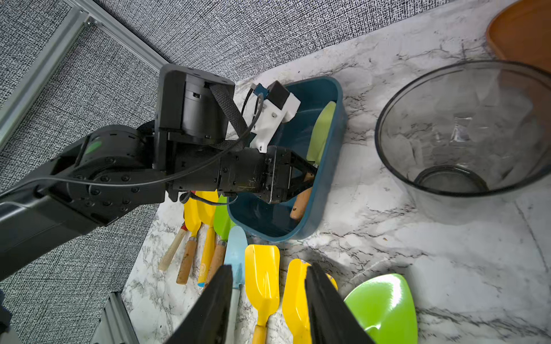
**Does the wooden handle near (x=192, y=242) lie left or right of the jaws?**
Left

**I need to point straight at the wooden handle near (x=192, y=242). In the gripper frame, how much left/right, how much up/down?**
Left: 0.177 meters / down: 0.256 meters

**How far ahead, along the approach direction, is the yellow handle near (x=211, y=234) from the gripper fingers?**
Approx. 0.247 meters

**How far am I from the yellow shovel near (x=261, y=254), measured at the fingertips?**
Approx. 0.229 meters

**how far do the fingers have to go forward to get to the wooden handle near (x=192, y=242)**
Approx. 0.260 meters

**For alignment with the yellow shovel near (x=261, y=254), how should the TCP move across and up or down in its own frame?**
Left: 0.013 meters / down: 0.168 meters

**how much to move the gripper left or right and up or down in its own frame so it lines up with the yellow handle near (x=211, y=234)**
Left: 0.125 meters / down: 0.219 meters

